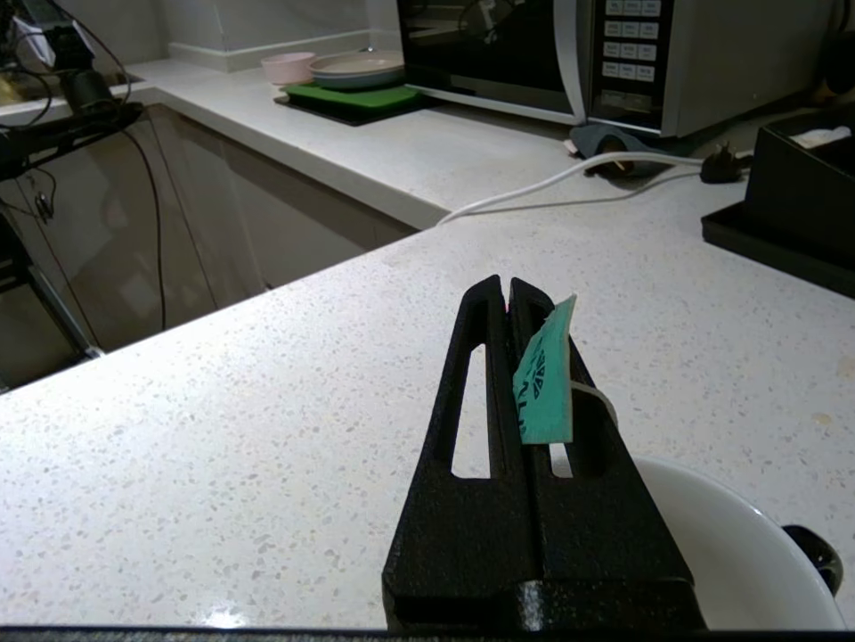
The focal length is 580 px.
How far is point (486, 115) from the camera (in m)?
0.849
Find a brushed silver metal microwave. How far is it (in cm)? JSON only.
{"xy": [658, 68], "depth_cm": 57.7}
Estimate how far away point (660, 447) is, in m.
0.298
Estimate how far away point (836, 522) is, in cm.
25.4
